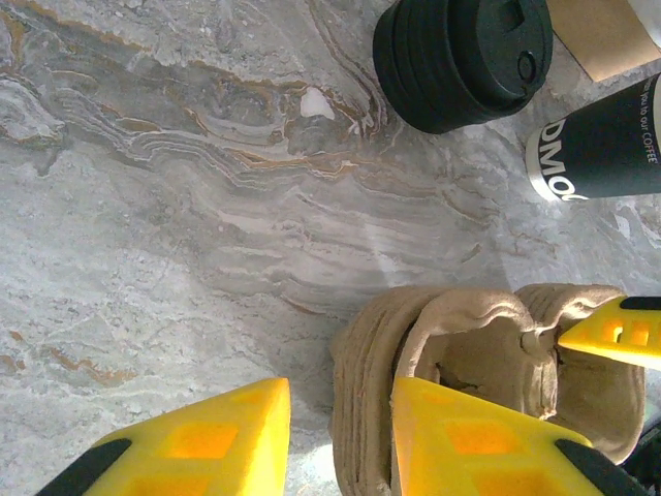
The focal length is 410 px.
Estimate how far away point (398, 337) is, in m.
0.169
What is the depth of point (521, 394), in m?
0.198
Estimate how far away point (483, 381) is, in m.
0.209
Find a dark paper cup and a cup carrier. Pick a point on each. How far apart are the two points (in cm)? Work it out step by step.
Dark paper cup: pixel (599, 145), depth ≈ 27.4 cm
Cup carrier: pixel (466, 352), depth ≈ 21.7 cm
Difference in the image plane ≈ 16.8 cm
Depth difference = 27.4 - 21.7 = 5.7 cm
Straight-line distance = √(difference in the image plane² + depth difference²) = √(16.8² + 5.7²) = 17.7 cm
